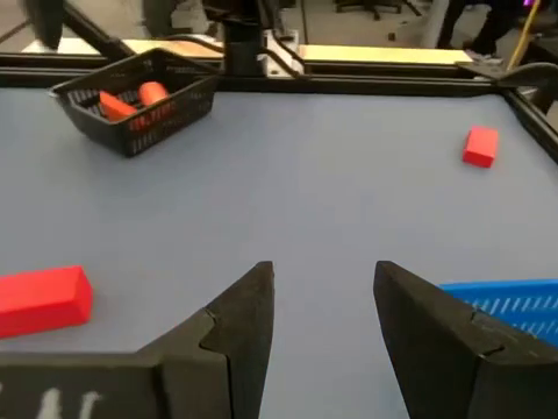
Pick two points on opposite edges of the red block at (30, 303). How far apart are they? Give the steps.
Physical size ~ 3.9 cm
Opposite edges: (25, 272), (35, 332)
Size in the image = sqrt((35 - 25)**2 + (332 - 272)**2) = 61 px
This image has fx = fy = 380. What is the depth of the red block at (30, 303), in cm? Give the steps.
Depth = focal length * physical size / size in the image = 380 * 3.9 / 61 = 24.3 cm
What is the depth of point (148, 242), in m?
0.31
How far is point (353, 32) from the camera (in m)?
3.01
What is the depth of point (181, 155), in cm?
39.7
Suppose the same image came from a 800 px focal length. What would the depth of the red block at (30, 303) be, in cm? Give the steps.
Depth = focal length * physical size / size in the image = 800 * 3.9 / 61 = 51.1 cm
